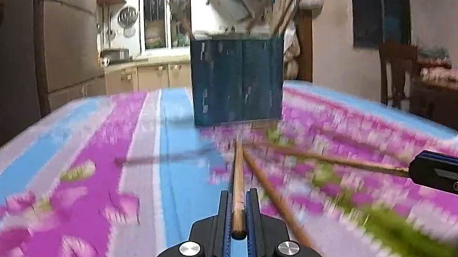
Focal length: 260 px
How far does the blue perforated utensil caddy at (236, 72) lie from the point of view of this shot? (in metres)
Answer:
Depth: 0.382 metres.
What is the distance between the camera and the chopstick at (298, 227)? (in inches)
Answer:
I'd estimate 6.7 inches.
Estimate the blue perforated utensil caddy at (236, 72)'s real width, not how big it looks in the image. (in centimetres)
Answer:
14.0 centimetres
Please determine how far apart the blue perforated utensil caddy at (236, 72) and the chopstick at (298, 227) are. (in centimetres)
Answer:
Roughly 26.4 centimetres in a straight line.
